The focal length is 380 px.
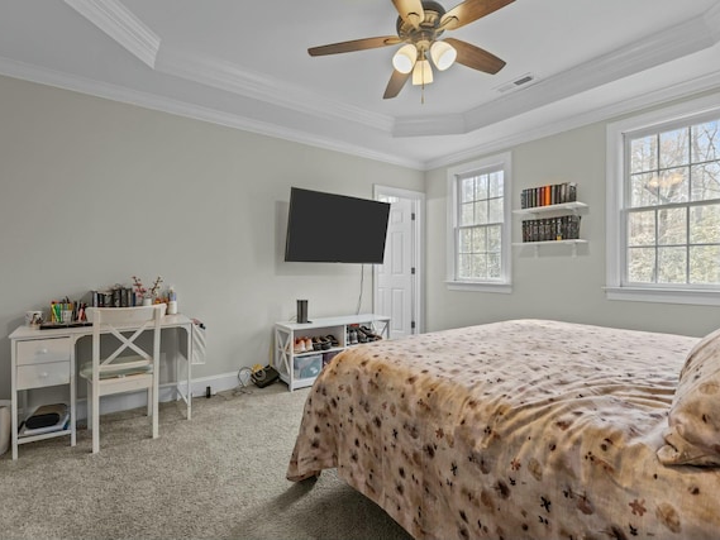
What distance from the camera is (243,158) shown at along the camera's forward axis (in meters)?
3.66

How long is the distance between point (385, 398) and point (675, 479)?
3.08 ft

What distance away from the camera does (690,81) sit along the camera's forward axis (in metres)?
2.90

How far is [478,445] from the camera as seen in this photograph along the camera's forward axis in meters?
1.17

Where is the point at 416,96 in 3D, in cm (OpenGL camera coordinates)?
(53, 163, -355)

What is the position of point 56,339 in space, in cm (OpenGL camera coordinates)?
(-193, -44, -239)

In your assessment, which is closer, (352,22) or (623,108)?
(352,22)

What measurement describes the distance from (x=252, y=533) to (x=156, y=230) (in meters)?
2.51

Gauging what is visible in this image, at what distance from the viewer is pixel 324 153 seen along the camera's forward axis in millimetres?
4197

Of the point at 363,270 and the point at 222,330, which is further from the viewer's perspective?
the point at 363,270

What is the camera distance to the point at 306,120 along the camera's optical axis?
3.69 metres

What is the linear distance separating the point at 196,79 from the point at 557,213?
136 inches

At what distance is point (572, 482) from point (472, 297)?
3.64m

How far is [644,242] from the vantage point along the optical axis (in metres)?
3.24

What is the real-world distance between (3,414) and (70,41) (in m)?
2.37

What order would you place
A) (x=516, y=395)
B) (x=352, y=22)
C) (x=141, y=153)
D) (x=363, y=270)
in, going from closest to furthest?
(x=516, y=395) → (x=352, y=22) → (x=141, y=153) → (x=363, y=270)

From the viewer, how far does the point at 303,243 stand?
3.80 metres

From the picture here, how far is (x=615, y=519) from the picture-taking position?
2.87 ft

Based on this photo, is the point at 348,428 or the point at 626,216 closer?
the point at 348,428

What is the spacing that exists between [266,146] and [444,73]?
181 centimetres

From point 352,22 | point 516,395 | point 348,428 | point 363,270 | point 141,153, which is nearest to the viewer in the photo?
point 516,395

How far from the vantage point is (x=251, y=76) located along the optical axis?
3.15m

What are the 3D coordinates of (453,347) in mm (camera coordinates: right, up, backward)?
(481, -397, -1945)
